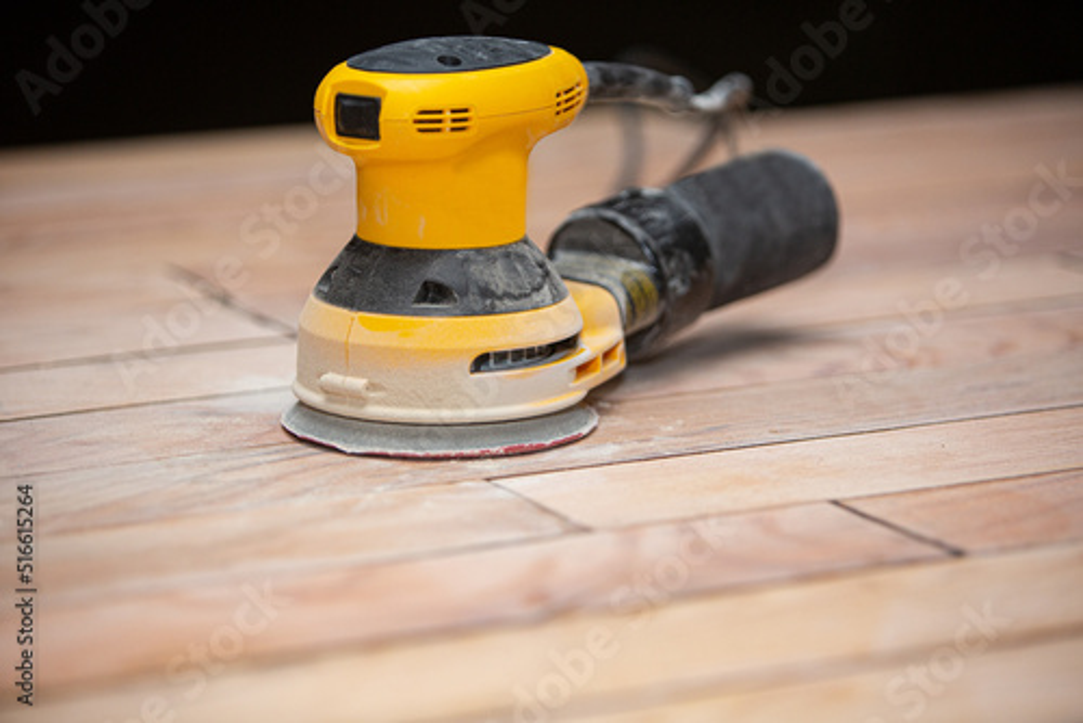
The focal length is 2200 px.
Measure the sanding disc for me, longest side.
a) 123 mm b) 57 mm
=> a) 123 mm
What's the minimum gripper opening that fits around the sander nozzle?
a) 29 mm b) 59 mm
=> b) 59 mm
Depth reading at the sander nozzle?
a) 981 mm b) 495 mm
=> a) 981 mm
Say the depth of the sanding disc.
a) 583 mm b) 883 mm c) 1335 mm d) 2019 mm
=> b) 883 mm
